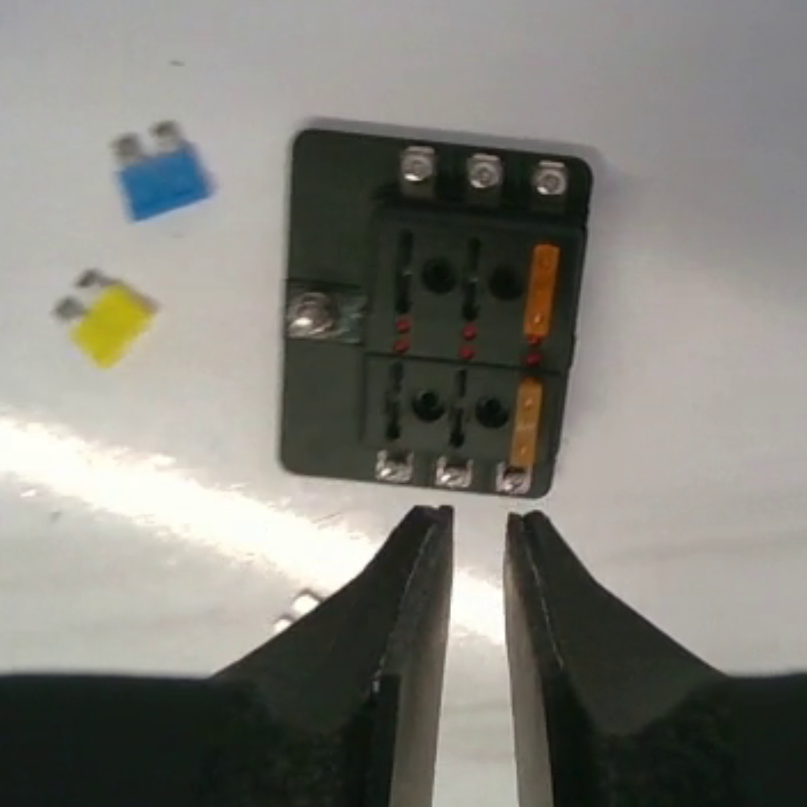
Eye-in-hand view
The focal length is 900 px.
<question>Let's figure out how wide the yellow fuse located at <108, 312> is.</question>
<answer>1.9 cm</answer>
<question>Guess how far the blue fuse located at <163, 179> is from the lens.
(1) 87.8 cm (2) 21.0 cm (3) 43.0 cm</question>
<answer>2</answer>
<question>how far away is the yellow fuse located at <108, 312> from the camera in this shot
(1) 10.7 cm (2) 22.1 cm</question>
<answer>2</answer>
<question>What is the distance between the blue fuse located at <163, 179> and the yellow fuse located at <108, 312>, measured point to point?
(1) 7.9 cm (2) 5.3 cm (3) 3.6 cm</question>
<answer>3</answer>
